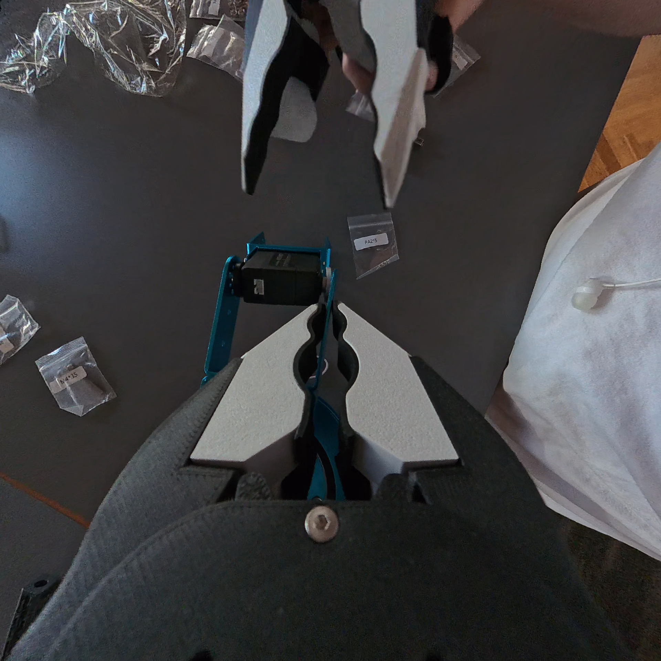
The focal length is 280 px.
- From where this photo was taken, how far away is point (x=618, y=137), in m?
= 1.373
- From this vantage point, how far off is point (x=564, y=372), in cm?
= 19.0
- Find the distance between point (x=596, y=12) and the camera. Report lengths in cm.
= 21.7
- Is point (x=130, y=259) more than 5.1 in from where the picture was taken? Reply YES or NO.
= YES
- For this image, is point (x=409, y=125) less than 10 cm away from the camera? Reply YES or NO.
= NO
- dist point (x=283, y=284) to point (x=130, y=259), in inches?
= 7.5
